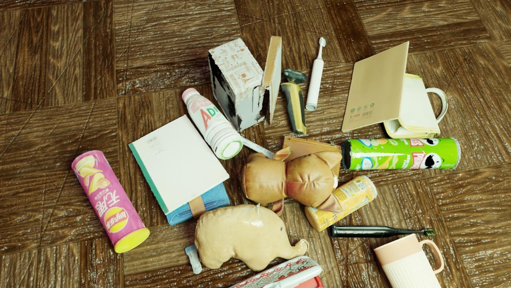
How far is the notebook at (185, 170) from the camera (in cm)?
79.4
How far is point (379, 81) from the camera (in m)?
0.841
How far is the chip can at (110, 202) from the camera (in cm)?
74.5
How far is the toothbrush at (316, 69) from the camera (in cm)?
91.9
